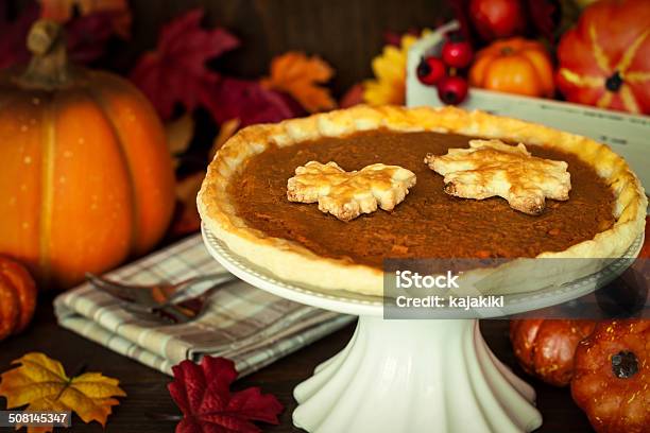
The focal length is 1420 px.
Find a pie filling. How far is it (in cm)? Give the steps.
Pixel: (420, 207)
Opposite edges: (228, 191), (614, 220)
Size in pixels = √((614 − 228)² + (220 − 191)²) = 387 px
True size ≈ 21.5 cm
Distance from the camera = focal length × true size / size in pixels = 1420 × 21.5 / 387 = 78.9 cm
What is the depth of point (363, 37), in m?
1.232
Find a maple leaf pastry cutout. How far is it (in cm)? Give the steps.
Pixel: (502, 174)
Opposite edges: (425, 161), (570, 187)
Size in pixels = √((570 − 425)² + (187 − 161)²) = 147 px
True size ≈ 8.5 cm
Distance from the camera = focal length × true size / size in pixels = 1420 × 8.5 / 147 = 82.1 cm
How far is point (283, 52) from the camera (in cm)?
124.8
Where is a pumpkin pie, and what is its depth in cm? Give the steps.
Pixel: (427, 205)
Opposite edges: (198, 198), (644, 198)
Size in pixels = 644 − 198 = 446 px
True size ≈ 25.1 cm
Distance from the camera = focal length × true size / size in pixels = 1420 × 25.1 / 446 = 79.9 cm
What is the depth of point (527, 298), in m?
0.741
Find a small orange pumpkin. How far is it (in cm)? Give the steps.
Pixel: (514, 68)
Opposite edges: (472, 65), (552, 72)
Size in pixels = √((552 − 472)² + (72 − 65)²) = 80 px
True size ≈ 6.0 cm
Distance from the camera = focal length × true size / size in pixels = 1420 × 6.0 / 80 = 106.5 cm
